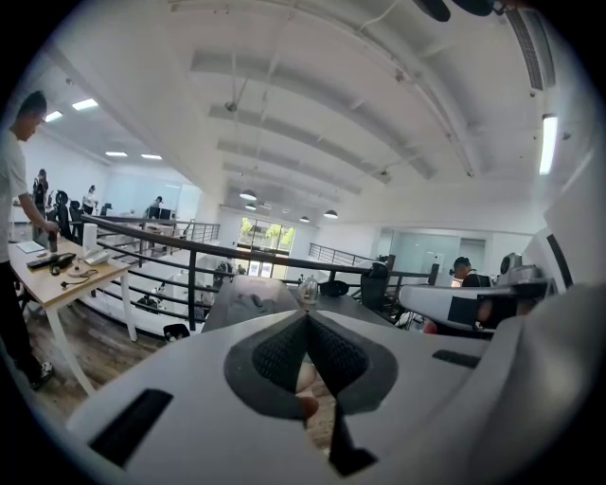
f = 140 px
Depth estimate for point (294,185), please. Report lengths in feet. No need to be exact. 20 ft.
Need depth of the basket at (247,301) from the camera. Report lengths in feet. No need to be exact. 2 ft.
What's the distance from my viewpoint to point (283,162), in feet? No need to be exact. 15 ft.
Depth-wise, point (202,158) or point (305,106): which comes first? Point (305,106).
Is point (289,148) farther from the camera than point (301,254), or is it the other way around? Point (301,254).
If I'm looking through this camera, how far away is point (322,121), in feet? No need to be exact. 9 ft.
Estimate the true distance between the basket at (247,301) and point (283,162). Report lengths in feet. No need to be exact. 16 ft.
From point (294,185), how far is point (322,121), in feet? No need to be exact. 11 ft.
